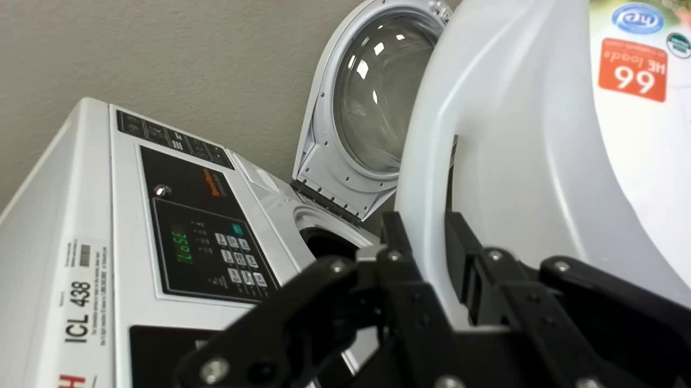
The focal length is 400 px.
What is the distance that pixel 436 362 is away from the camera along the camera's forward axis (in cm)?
7.5

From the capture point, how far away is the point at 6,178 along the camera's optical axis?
0.72 meters

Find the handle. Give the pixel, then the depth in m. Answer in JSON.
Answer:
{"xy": [420, 182], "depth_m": 0.163}

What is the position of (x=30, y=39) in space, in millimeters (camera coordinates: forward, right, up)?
(638, -511, 251)

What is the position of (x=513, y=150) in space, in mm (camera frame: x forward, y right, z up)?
(180, 75, 20)

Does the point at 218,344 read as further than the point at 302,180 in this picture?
No

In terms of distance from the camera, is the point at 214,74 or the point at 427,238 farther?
the point at 214,74

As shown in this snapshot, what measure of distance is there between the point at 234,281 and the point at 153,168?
0.22 meters

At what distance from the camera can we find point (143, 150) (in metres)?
0.54

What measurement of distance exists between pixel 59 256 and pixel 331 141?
1.997 ft

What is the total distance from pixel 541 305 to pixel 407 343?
37mm

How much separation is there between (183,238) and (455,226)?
13.12 inches

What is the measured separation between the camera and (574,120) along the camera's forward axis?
0.18 meters

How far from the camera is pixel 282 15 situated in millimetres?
792

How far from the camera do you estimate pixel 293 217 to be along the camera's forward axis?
0.70 m

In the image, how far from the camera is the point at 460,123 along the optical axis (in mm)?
174

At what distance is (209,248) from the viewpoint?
0.42 meters

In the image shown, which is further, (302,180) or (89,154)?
(302,180)
